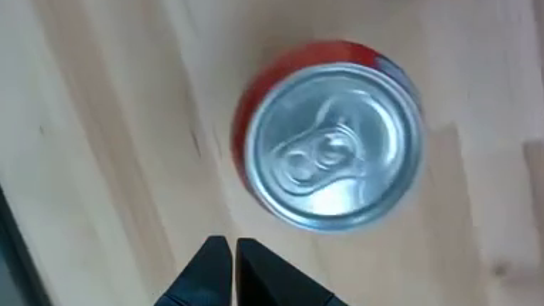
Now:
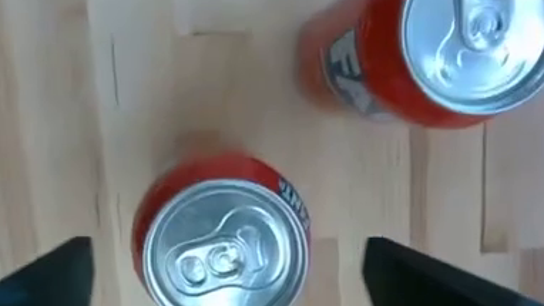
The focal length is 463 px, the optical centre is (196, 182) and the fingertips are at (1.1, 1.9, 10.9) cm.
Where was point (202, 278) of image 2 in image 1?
[310, 175]
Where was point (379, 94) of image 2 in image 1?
out of view
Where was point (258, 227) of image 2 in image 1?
[361, 110]
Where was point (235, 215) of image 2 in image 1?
[335, 103]
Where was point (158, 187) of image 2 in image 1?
[249, 91]
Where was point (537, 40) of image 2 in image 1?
out of view
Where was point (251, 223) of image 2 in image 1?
[353, 108]
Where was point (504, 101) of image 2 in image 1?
out of view
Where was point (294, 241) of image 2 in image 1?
[404, 117]
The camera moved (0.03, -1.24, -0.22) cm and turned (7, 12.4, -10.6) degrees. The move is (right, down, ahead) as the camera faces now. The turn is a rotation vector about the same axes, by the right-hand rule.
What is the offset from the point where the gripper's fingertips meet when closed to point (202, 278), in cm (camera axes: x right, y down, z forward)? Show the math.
Same point in image 1: (310, 175)
Lens distortion: small
Corrected for the turn = (310, 175) rotated by (-7, -12.4, 10.6) degrees = (203, 243)
Shift in y = 243 - 278 = -35 px
Pixels from centre = 243 - 182 = 61 px
Depth = (focal length × move down - pixels from centre × move ahead) / shift = (463 × (-1.24) - 61 × (-0.22)) / (-35) = (-574.12 - (-13.42)) / (-35) = -560.7 / (-35) = 16.0 cm
Right of the camera = (x - centre x) × depth / focal length = (202 - 196) × 16.0 / 463 = 0.2 cm
Down from the camera = (y - centre y) × depth / focal length = (278 - 182) × 16.0 / 463 = 3.3 cm
From the fingertips = (right, down, depth) - fingertips = (0.2, 3.3, 16.0) - (1.1, 1.9, 10.9) = (-0.9, 1.4, 5.1) cm
Between the fingers? no
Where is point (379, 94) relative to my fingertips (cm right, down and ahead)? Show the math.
Same point in image 1: out of view, so can't triangulate
Depth by eye ≈ 16.3 cm
Right of the camera = (x - centre x) × depth / focal length = (379 - 196) × 16.3 / 463 = 6.4 cm
Down from the camera = (y - centre y) × depth / focal length = (94 - 182) × 16.3 / 463 = -3.1 cm
From the fingertips = (right, down, depth) - fingertips = (6.4, -3.1, 16.3) - (1.1, 1.9, 10.9) = (5.3, -5.0, 5.4) cm
Between the fingers? no
